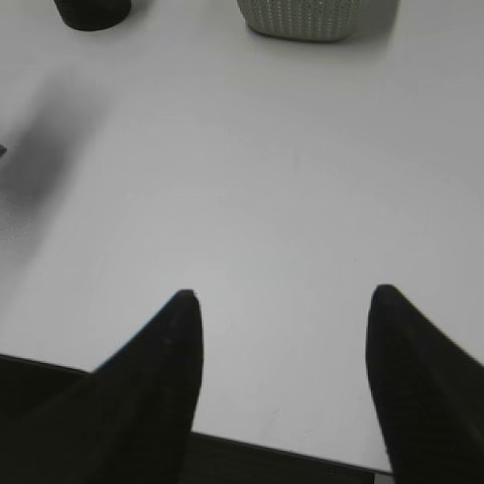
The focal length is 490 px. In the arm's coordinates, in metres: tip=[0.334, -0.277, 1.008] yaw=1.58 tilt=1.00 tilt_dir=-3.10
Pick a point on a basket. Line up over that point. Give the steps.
Basket: at (313, 20)
Where the gripper would land: (299, 458)
Offset right in the image ≈ 0.023 m
Offset up in the image ≈ 0.386 m
Image right, in the arm's axes = (cos(yaw), sin(yaw)) = (cos(1.58), sin(1.58)) = (-0.009, 1.000)
Image up, in the arm's axes = (-sin(yaw), cos(yaw)) = (-1.000, -0.009)
Move = offset right × image right + offset up × image up = 0.023 × (-0.009, 1.000) + 0.386 × (-1.000, -0.009) = (-0.386, 0.020) m
Goal = tip + move = (0.334, -0.277) + (-0.386, 0.020) = (-0.052, -0.257) m
Length of the move = √((-0.386)² + 0.020²) = 0.387 m
Already lined up (within 0.02 m)? 0.387 ≥ 0.02, so no
